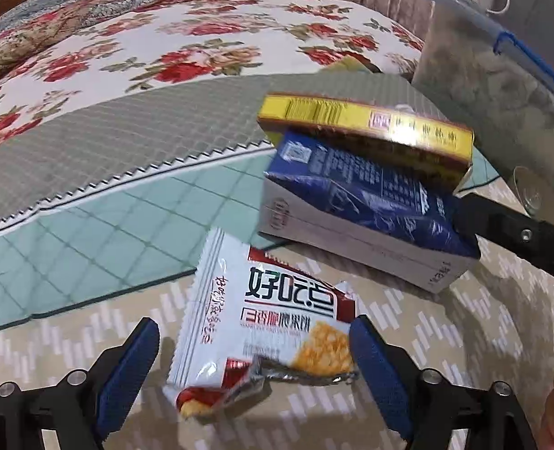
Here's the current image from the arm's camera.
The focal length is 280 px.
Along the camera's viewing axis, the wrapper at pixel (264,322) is 0.110 m out.
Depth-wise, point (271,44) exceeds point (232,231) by 0.363 m.
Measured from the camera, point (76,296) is 0.121 m away.
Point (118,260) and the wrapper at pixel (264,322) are 0.092 m apart.
